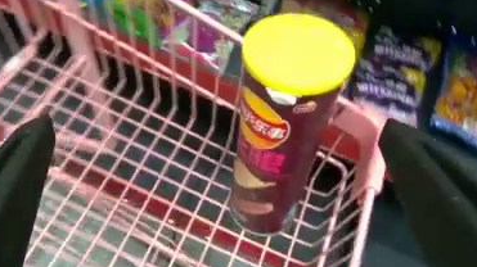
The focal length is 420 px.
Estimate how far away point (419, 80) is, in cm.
66.6
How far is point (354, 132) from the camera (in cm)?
36.3
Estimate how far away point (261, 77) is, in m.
0.251
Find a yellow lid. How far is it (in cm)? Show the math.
Position in the image: (298, 49)
Opposite edges: (244, 50), (354, 59)
Size in the image = sqrt((354 - 244)**2 + (59 - 50)**2) = 110 px
Physical size ~ 6.7 cm
Distance = focal length * physical size / size in the image = 420 * 6.7 / 110 = 25.6 cm
